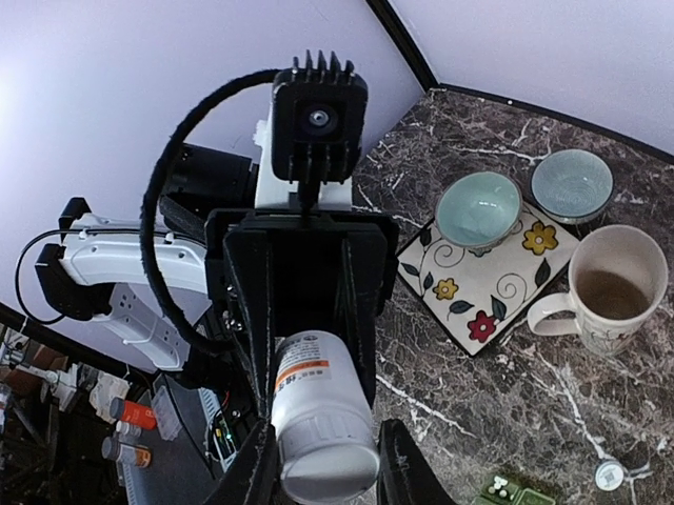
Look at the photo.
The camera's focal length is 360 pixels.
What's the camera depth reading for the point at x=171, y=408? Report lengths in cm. It's roughly 68.1 centimeters from the lens.
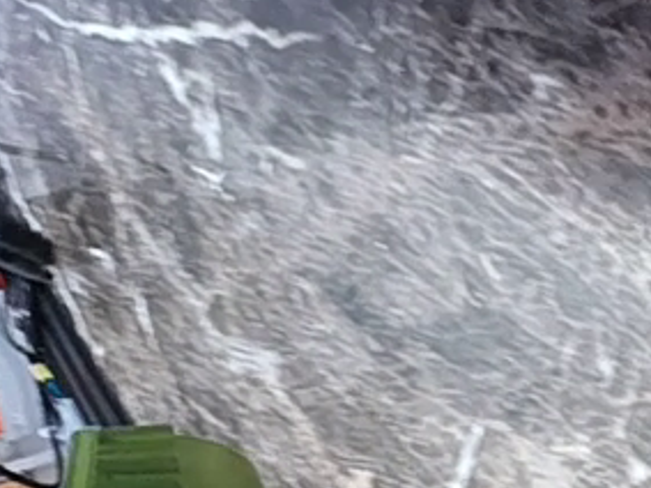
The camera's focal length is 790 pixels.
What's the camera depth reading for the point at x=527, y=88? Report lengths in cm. It's roughly 13.8 centimeters from the lens.
